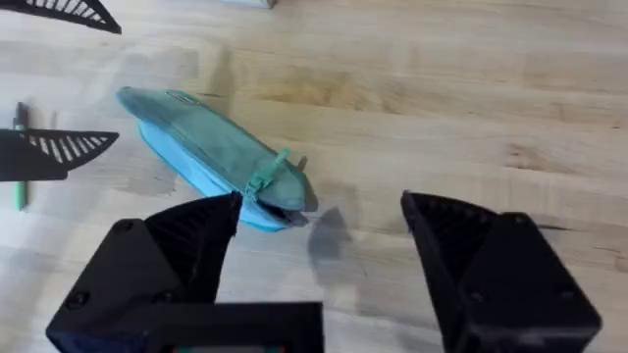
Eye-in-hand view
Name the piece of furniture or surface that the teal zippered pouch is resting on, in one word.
Table

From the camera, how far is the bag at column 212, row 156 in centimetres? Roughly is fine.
34 cm

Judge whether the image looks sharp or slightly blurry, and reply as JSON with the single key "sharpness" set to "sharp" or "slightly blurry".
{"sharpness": "slightly blurry"}

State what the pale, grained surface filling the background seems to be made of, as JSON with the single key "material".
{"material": "wood"}

